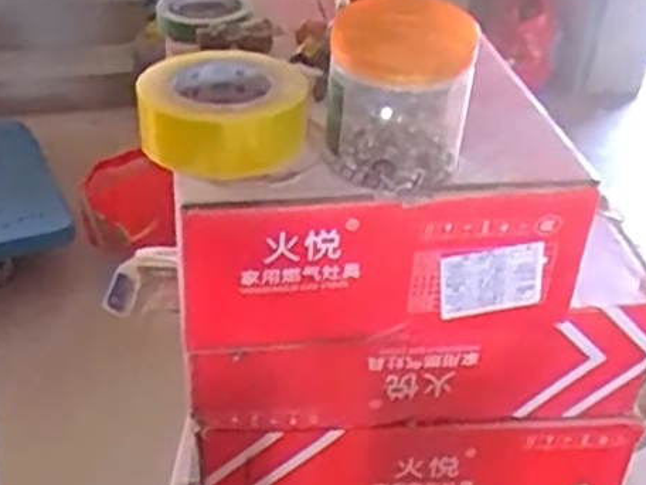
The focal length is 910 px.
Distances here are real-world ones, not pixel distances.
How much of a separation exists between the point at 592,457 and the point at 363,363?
10.20 inches

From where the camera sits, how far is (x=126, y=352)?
2.279m

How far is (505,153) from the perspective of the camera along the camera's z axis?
27.30 inches

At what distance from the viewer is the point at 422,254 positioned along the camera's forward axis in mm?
673

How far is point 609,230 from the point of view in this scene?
84.8 centimetres

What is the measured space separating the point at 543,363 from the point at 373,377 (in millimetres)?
148

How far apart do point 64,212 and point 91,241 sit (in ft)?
0.400

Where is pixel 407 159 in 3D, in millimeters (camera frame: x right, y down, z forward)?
(60, -59, 650)

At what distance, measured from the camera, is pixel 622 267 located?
800mm

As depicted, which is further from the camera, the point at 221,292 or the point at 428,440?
the point at 428,440

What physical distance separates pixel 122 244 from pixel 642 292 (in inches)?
67.03

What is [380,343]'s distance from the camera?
2.465 feet

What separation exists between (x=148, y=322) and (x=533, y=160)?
1.660 meters

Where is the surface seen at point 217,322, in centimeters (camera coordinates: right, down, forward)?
(-7.9, 5.9, 67.4)

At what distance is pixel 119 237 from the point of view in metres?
2.286

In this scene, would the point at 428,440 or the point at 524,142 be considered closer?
the point at 524,142

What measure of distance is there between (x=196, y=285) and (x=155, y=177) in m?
1.576

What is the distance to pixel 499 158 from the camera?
0.690 m

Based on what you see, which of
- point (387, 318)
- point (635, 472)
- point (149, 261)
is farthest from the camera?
point (635, 472)

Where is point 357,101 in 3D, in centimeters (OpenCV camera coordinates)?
(2.7, -10.9, 70.5)

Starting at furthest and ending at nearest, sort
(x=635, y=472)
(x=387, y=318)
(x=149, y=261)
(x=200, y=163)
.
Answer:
(x=635, y=472) → (x=149, y=261) → (x=387, y=318) → (x=200, y=163)

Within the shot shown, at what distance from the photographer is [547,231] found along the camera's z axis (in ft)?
2.189

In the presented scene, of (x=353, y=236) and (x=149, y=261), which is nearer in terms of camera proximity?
(x=353, y=236)
